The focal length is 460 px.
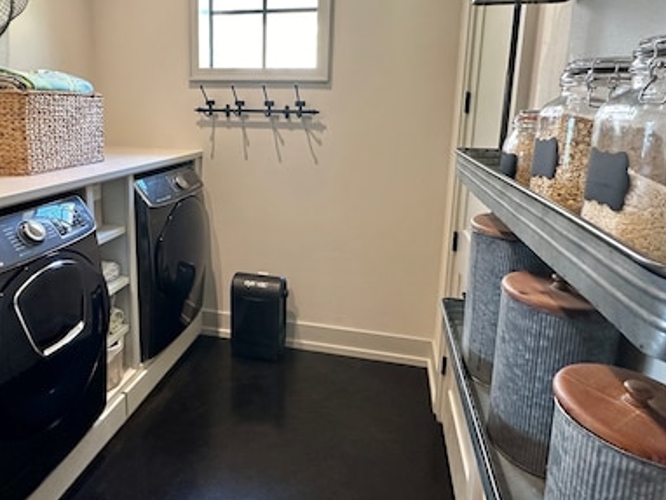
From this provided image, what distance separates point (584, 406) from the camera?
0.55 metres

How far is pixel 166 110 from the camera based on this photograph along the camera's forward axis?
2.43 m

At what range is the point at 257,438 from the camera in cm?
201

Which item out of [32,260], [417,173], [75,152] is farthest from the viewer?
[417,173]

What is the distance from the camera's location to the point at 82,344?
146 cm

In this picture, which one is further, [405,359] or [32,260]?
[405,359]

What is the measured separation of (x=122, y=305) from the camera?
195 centimetres

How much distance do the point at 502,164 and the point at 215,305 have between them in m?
2.21

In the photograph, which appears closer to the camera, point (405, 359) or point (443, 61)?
point (443, 61)

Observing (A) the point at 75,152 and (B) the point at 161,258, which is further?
(B) the point at 161,258

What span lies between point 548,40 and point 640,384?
844 millimetres

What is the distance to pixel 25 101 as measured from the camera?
4.58ft

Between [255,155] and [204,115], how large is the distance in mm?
370

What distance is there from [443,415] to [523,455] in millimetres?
1444

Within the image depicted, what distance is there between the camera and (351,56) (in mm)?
2249

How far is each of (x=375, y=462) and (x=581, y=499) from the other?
5.04ft

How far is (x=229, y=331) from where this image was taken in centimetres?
276

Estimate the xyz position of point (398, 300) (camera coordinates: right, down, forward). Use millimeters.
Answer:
(332, 253, 2618)

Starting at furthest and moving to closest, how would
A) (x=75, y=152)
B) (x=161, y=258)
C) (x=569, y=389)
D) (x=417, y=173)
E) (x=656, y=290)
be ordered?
(x=417, y=173)
(x=161, y=258)
(x=75, y=152)
(x=569, y=389)
(x=656, y=290)

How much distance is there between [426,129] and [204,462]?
1.81 meters

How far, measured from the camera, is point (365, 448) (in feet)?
6.68

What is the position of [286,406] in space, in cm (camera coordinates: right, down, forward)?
(-24, 71, 222)

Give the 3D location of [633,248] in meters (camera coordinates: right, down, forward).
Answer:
(0.22, -0.01, 0.38)
